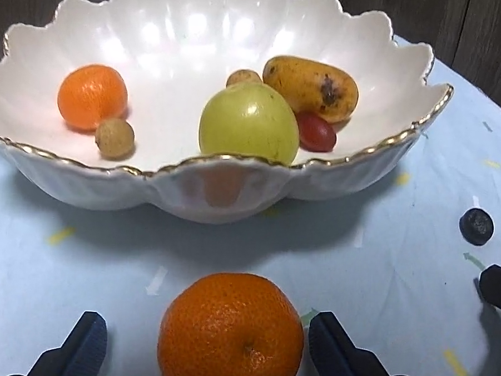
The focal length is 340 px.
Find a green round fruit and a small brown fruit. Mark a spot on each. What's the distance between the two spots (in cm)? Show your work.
Green round fruit: at (246, 119), depth ~ 14.0 cm
Small brown fruit: at (114, 136), depth ~ 17.2 cm
Gap across the image ~ 6.6 cm
Depth gap = 17.2 - 14.0 = 3.2 cm
Total distance = sqrt(gap across the image**2 + depth gap**2) = sqrt(6.6**2 + 3.2**2) = 7.3 cm
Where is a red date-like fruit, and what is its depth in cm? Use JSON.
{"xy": [317, 136], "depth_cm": 17.4}
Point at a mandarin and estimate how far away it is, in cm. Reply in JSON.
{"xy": [231, 337], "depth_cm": 9.1}
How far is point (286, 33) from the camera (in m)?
0.256
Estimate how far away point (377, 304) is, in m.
0.131
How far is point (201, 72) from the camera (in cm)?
25.6
